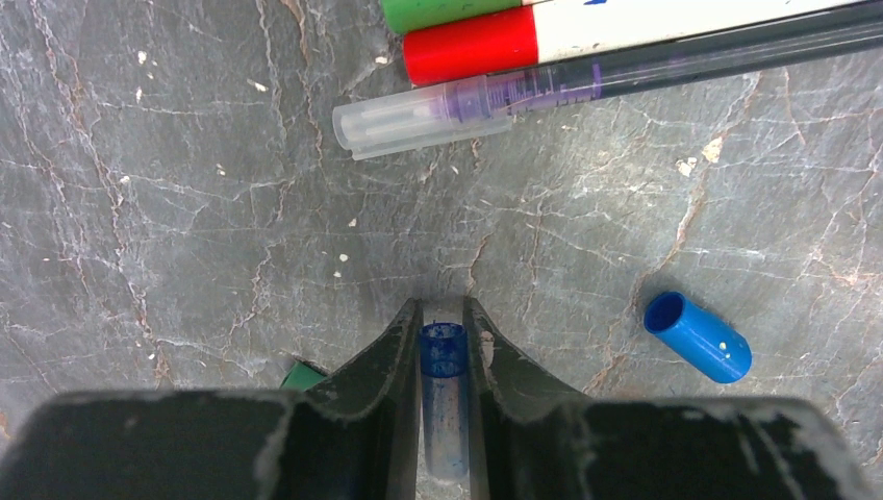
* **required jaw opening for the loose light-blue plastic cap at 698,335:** 16 mm
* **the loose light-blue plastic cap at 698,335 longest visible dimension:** 34 mm
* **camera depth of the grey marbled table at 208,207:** 142 mm
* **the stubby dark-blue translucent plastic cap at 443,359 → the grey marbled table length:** 89 mm
